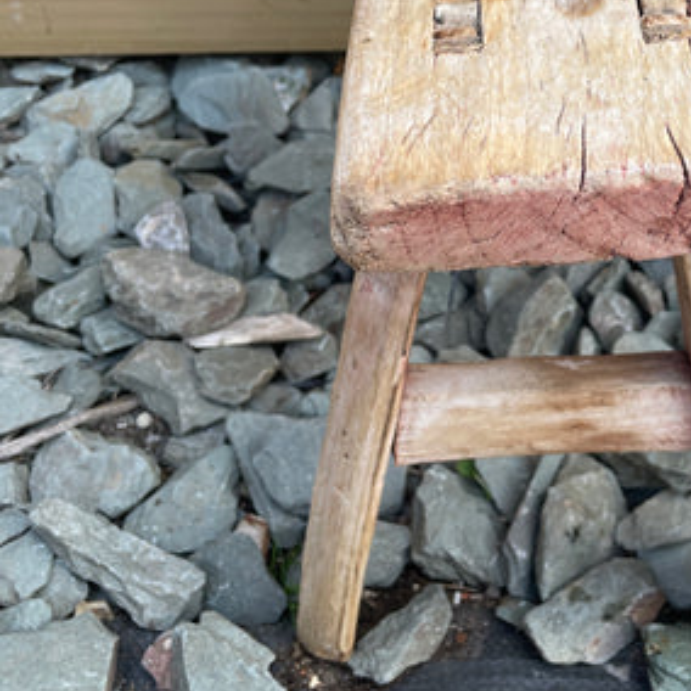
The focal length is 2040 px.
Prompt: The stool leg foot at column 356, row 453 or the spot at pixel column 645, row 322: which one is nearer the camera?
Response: The stool leg foot at column 356, row 453.

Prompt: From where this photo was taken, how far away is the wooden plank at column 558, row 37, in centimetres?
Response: 68.2 cm.

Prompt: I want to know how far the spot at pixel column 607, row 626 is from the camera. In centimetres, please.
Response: 82.3 cm.

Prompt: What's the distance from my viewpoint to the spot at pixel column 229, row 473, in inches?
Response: 34.9 in.

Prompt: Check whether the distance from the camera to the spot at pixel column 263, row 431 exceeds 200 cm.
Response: Nope.

